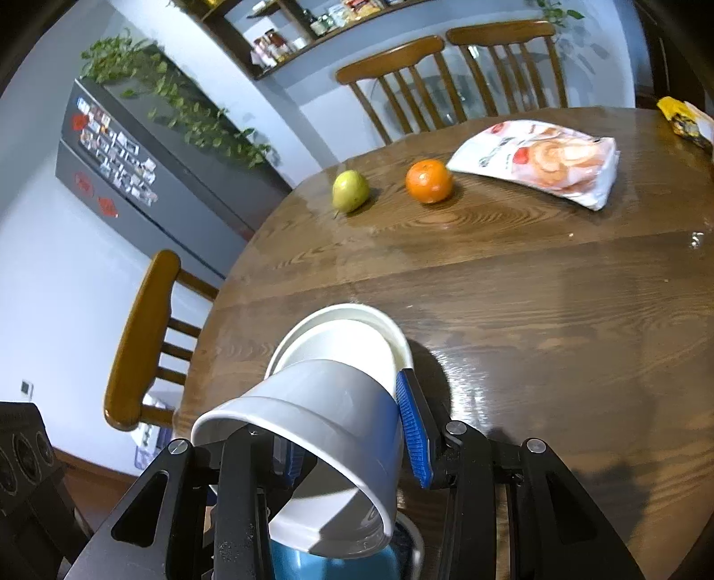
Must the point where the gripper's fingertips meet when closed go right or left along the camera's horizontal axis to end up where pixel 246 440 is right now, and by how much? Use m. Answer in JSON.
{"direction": "left", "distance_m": 0.033}

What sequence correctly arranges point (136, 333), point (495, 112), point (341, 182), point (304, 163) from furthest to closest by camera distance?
point (304, 163) > point (495, 112) > point (136, 333) > point (341, 182)

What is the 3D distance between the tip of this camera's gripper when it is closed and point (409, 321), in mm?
143

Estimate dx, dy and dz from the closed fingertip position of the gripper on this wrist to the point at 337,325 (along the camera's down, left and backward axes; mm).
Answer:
(-19, 16, -105)

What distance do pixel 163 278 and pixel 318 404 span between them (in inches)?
24.48

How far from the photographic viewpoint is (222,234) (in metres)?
1.11

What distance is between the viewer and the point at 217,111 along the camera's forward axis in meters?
0.91

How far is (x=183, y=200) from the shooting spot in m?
0.94

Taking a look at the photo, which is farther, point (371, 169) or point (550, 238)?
point (371, 169)

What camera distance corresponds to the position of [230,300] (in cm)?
46.7

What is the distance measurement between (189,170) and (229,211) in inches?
10.48

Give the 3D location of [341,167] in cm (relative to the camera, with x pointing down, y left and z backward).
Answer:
(-28.2, 2.8, -51.4)

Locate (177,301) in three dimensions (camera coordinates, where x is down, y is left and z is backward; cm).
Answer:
(-2.4, 114.6, -151.6)

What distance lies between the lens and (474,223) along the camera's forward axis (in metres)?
0.28

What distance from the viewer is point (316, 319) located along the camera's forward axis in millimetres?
245

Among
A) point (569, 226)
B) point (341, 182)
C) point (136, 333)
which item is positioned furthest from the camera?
point (136, 333)

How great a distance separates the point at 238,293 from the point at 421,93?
957 mm

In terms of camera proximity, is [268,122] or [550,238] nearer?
[550,238]

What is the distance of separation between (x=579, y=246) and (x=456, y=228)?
141 millimetres

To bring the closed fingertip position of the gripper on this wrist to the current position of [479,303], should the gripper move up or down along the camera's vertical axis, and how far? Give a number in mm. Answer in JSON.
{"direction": "up", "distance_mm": 38}

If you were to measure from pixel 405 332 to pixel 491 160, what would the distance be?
0.24m

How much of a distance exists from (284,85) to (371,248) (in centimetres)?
120.4

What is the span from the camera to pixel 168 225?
108.7 cm

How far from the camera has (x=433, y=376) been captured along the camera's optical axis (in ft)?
0.73

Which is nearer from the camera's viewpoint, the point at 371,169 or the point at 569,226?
the point at 569,226

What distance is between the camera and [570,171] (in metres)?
0.18

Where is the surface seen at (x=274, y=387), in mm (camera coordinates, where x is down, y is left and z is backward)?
(30, 30, -95)
